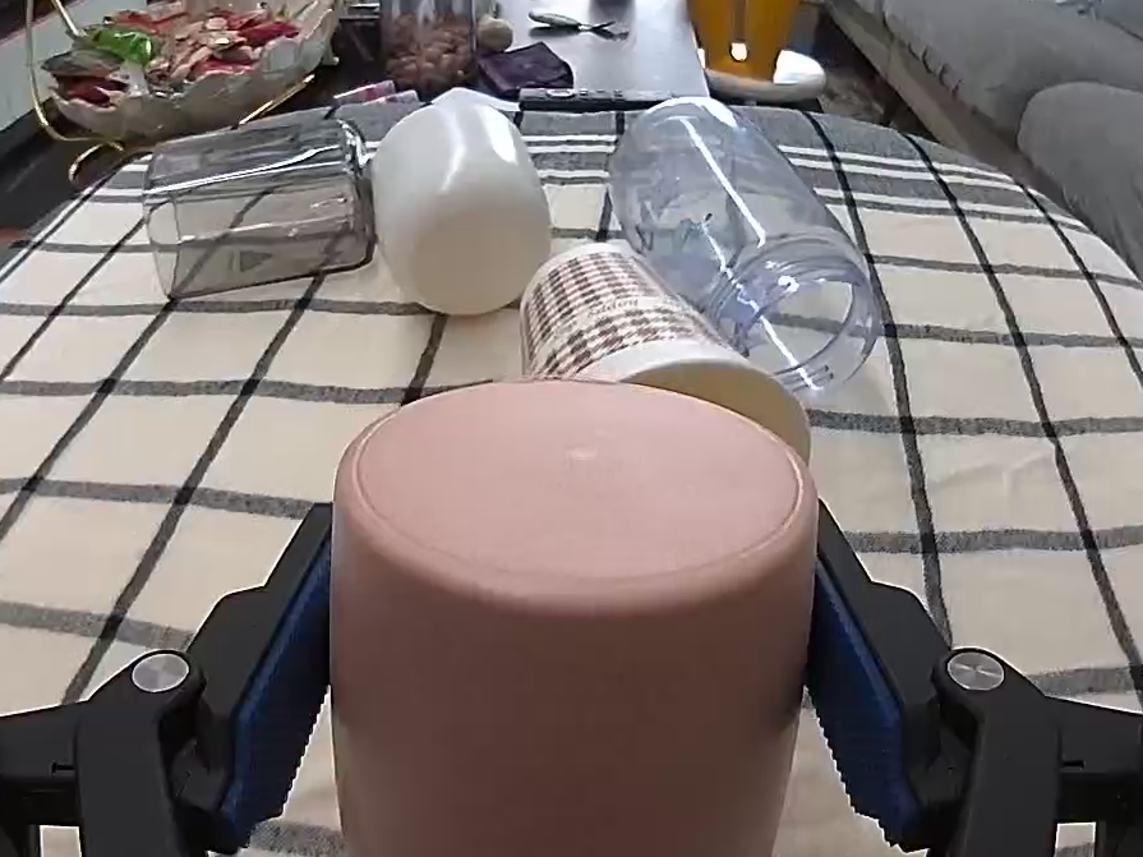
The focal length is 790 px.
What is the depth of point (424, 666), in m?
0.076
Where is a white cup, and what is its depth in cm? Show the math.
Position in the image: (465, 229)
Opposite edges: (379, 240), (537, 175)
Span in the image = √((537 − 379)² + (240 − 175)²) = 171 px
Real span ≈ 6.3 cm
Depth = focal length × real span / span in the image = 790 × 6.3 / 171 = 29.1 cm
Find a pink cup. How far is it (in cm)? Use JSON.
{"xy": [571, 575], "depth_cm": 7.6}
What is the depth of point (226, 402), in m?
0.264
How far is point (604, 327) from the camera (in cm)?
20.0
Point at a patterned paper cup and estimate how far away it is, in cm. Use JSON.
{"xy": [600, 316], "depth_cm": 20.6}
